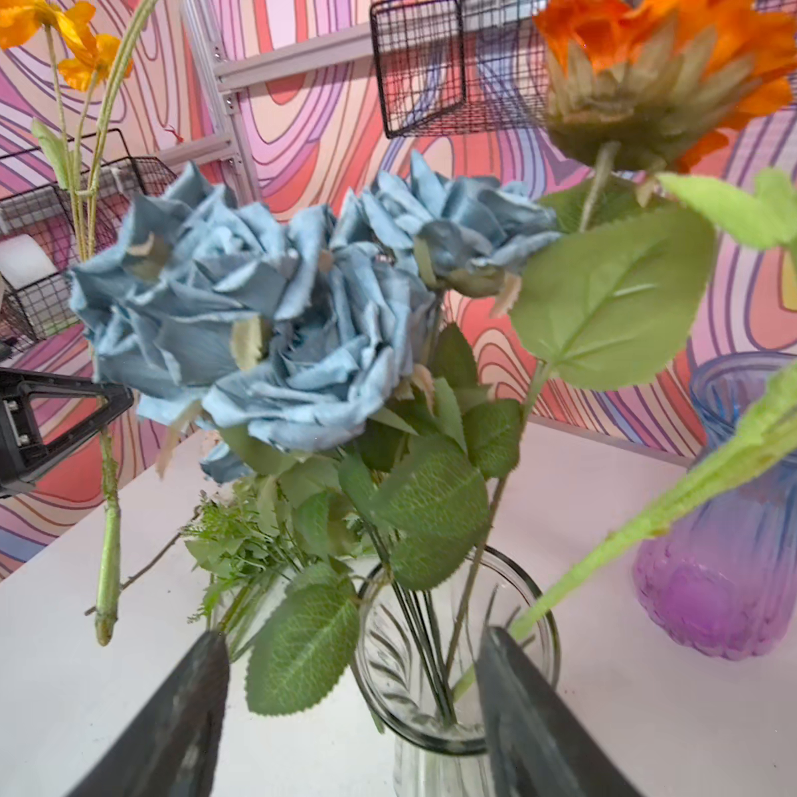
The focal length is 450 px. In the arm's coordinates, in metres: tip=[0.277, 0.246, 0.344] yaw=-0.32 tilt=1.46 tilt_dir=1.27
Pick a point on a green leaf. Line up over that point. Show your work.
Green leaf: at (614, 283)
Going straight down, the gripper lands: below the picture
Gap right in the picture ≈ 0.110 m
Gap up in the picture ≈ 0.117 m
Picture right, in the arm's axes = (cos(yaw), sin(yaw)) = (cos(-0.32), sin(-0.32)) = (0.949, -0.315)
Picture up, in the arm's axes = (-sin(yaw), cos(yaw)) = (0.315, 0.949)
Move = gap right · picture right + gap up · picture up = 0.110 · (0.949, -0.315) + 0.117 · (0.315, 0.949) = (0.141, 0.076) m
Goal = tip + move = (0.277, 0.246) + (0.141, 0.076) = (0.418, 0.322) m
Distance to move = √(0.141² + 0.076²) = 0.160 m
Lined up before moving (within 0.02 m)? 0.160 ≥ 0.02, so no
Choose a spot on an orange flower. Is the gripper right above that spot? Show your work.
Orange flower: at (667, 70)
Going straight down, the gripper lands: below the picture
Gap right in the picture ≈ 0.132 m
Gap up in the picture ≈ 0.144 m
Picture right, in the arm's axes = (cos(yaw), sin(yaw)) = (cos(-0.32), sin(-0.32)) = (0.949, -0.315)
Picture up, in the arm's axes = (-sin(yaw), cos(yaw)) = (0.315, 0.949)
Move = gap right · picture right + gap up · picture up = 0.132 · (0.949, -0.315) + 0.144 · (0.315, 0.949) = (0.171, 0.095) m
Goal = tip + move = (0.277, 0.246) + (0.171, 0.095) = (0.448, 0.341) m
Distance to move = √(0.171² + 0.095²) = 0.196 m
Lined up (within 0.02 m)? 0.196 ≥ 0.02, so no
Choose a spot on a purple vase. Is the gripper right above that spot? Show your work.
Purple vase: at (716, 574)
Going straight down, the gripper lands: below the picture
Gap right in the picture ≈ 0.236 m
Gap up in the picture ≈ 0.157 m
Picture right, in the arm's axes = (cos(yaw), sin(yaw)) = (cos(-0.32), sin(-0.32)) = (0.949, -0.315)
Picture up, in the arm's axes = (-sin(yaw), cos(yaw)) = (0.315, 0.949)
Move = gap right · picture right + gap up · picture up = 0.236 · (0.949, -0.315) + 0.157 · (0.315, 0.949) = (0.273, 0.075) m
Goal = tip + move = (0.277, 0.246) + (0.273, 0.075) = (0.550, 0.321) m
Distance to move = √(0.273² + 0.075²) = 0.283 m
Lined up (within 0.02 m)? 0.283 ≥ 0.02, so no
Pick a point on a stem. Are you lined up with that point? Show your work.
Stem: at (610, 147)
Going straight down, the gripper lands: below the picture
Gap right in the picture ≈ 0.126 m
Gap up in the picture ≈ 0.165 m
Picture right, in the arm's axes = (cos(yaw), sin(yaw)) = (cos(-0.32), sin(-0.32)) = (0.949, -0.315)
Picture up, in the arm's axes = (-sin(yaw), cos(yaw)) = (0.315, 0.949)
Move = gap right · picture right + gap up · picture up = 0.126 · (0.949, -0.315) + 0.165 · (0.315, 0.949) = (0.172, 0.117) m
Goal = tip + move = (0.277, 0.246) + (0.172, 0.117) = (0.449, 0.363) m
Distance to move = √(0.172² + 0.117²) = 0.208 m
Lined up (within 0.02 m)? 0.208 ≥ 0.02, so no
